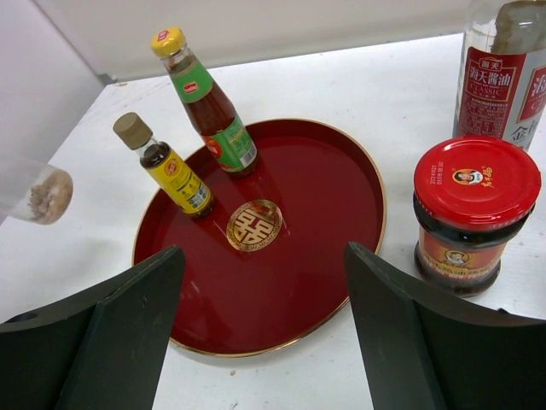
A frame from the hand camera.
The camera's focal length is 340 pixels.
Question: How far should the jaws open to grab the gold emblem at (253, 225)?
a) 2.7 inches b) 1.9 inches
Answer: a) 2.7 inches

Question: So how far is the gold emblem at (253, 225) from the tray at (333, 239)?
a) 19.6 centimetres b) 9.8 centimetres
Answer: b) 9.8 centimetres

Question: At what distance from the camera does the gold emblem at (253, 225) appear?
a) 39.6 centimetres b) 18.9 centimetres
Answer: a) 39.6 centimetres

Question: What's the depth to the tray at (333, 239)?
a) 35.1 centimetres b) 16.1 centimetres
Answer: a) 35.1 centimetres

